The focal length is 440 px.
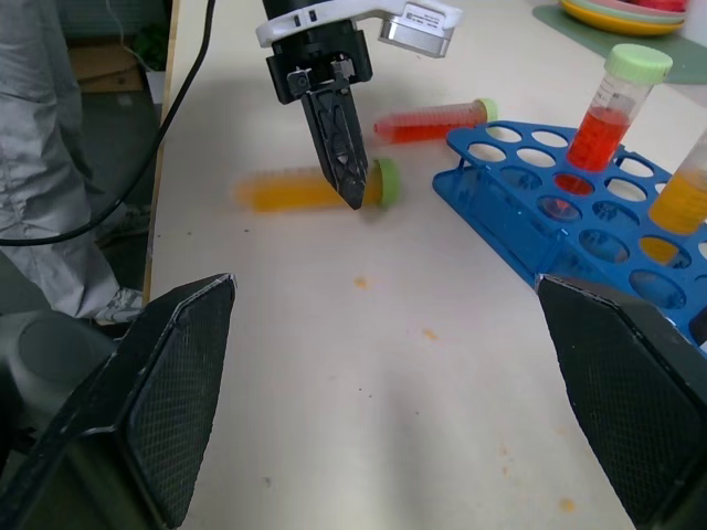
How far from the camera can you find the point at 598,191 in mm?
277

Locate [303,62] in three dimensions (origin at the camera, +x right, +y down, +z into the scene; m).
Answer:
(-0.027, -0.118, 0.253)

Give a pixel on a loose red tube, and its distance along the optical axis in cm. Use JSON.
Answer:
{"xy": [430, 120], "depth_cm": 37.1}

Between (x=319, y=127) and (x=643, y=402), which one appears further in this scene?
(x=319, y=127)

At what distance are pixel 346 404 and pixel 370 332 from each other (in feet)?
0.15

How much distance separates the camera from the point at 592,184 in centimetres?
28.4

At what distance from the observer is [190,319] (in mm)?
75

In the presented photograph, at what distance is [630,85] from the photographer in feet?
0.83

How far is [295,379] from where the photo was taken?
0.711 ft

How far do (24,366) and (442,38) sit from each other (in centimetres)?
36.7

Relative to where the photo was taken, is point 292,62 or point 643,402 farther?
point 292,62

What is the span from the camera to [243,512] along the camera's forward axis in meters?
0.17

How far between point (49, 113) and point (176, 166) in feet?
2.33

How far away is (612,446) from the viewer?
0.07m

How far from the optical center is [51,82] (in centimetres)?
82.7

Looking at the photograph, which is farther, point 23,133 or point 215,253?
point 23,133

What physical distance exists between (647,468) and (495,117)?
0.37 metres

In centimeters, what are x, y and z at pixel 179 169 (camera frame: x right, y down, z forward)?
(-12.9, -7.3, 33.1)
